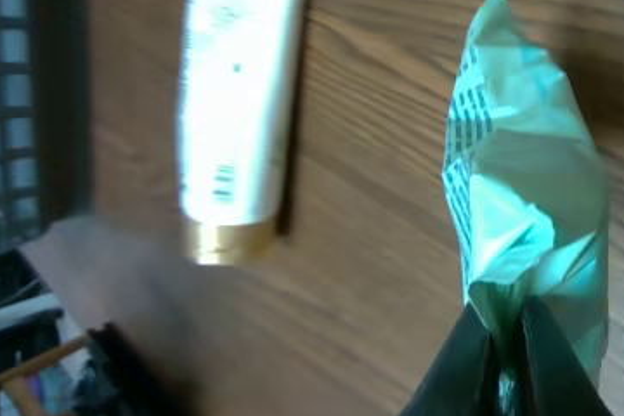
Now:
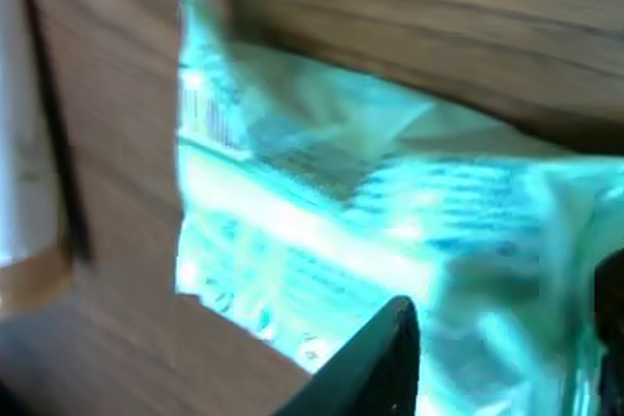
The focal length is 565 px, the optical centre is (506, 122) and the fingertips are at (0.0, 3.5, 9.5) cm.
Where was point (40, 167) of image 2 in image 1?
[281, 156]
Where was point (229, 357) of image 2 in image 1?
[407, 310]
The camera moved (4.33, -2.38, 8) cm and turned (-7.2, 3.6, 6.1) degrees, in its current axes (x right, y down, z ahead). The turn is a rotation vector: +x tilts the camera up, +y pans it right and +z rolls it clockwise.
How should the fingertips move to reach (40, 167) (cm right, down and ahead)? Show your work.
Match in image 1: (281, 156)
Lens distortion: small
Corrected for the turn = (281, 156) rotated by (7.2, -3.6, -6.1) degrees = (241, 111)
Parallax in x = 241 - 40 = 201 px
Pixels from centre = 241 - 506 = -265 px
Depth = (focal length * move right - pixels from centre * move ahead) / parallax = (565 * 4.33 - (-265) * 8) / 201 = (2446.45 - (-2120)) / 201 = 4566.45 / 201 = 22.7 cm
Right of the camera ≈ -19.0 cm
Down from the camera ≈ 1.8 cm
Offset = (right, down, depth) - fingertips = (-19.0, 1.8, 22.7) - (0.0, 3.5, 9.5) = (-19.0, -1.7, 13.2) cm
Between the fingers? no
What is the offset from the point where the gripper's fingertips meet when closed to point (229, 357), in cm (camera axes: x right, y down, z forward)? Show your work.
Match in image 1: (407, 310)
Lens distortion: small
Corrected for the turn = (407, 310) rotated by (7.2, -3.6, -6.1) degrees = (391, 247)
Parallax in x = 391 - 229 = 162 px
Pixels from centre = 391 - 506 = -115 px
Depth = (focal length * move right - pixels from centre * move ahead) / parallax = (565 * 4.33 - (-115) * 8) / 162 = (2446.45 - (-920)) / 162 = 3366.45 / 162 = 20.8 cm
Right of the camera ≈ -10.3 cm
Down from the camera ≈ 8.8 cm
Offset = (right, down, depth) - fingertips = (-10.3, 8.8, 20.8) - (0.0, 3.5, 9.5) = (-10.3, 5.3, 11.3) cm
Between the fingers? no
